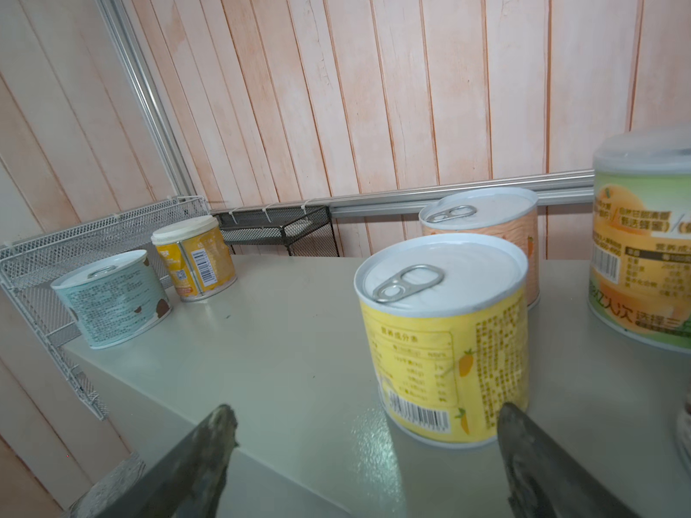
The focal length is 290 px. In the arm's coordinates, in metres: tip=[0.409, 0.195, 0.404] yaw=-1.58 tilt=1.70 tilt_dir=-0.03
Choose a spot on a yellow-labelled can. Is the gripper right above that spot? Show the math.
Yellow-labelled can: at (193, 251)
Spot straight below the gripper: (384, 506)
Gap right in the picture ≈ -0.178 m
Gap up in the picture ≈ 0.219 m
Picture right, in the arm's axes = (cos(yaw), sin(yaw)) = (cos(-1.58), sin(-1.58)) = (-0.009, -1.000)
Picture up, in the arm's axes = (-sin(yaw), cos(yaw)) = (1.000, -0.009)
Move = gap right × picture right + gap up × picture up = -0.178 × (-0.009, -1.000) + 0.219 × (1.000, -0.009) = (0.221, 0.176) m
Goal = tip + move = (0.409, 0.195) + (0.221, 0.176) = (0.630, 0.371) m
Length of the move = √(0.221² + 0.176²) = 0.283 m
Lined up (within 0.02 m)? 0.283 ≥ 0.02, so no
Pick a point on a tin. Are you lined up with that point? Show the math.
Tin: at (112, 295)
Spot straight below the gripper: (384, 506)
Gap right in the picture ≈ -0.229 m
Gap up in the picture ≈ 0.166 m
Picture right, in the arm's axes = (cos(yaw), sin(yaw)) = (cos(-1.58), sin(-1.58)) = (-0.009, -1.000)
Picture up, in the arm's axes = (-sin(yaw), cos(yaw)) = (1.000, -0.009)
Move = gap right × picture right + gap up × picture up = -0.229 × (-0.009, -1.000) + 0.166 × (1.000, -0.009) = (0.168, 0.228) m
Goal = tip + move = (0.409, 0.195) + (0.168, 0.228) = (0.577, 0.423) m
Length of the move = √(0.168² + 0.228²) = 0.283 m
Lined up (within 0.02 m)? 0.283 ≥ 0.02, so no
